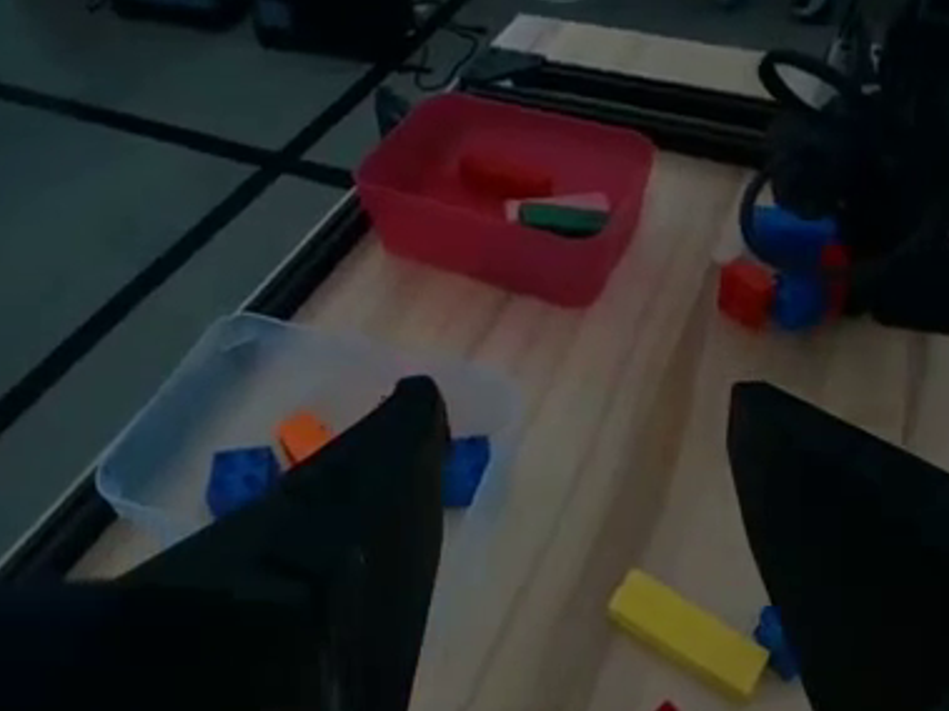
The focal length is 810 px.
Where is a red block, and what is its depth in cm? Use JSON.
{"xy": [747, 289], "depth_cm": 51.0}
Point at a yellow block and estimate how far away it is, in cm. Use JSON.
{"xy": [684, 634], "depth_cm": 37.0}
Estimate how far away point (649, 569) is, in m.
0.409
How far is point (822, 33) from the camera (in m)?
2.393
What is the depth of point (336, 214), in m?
0.603
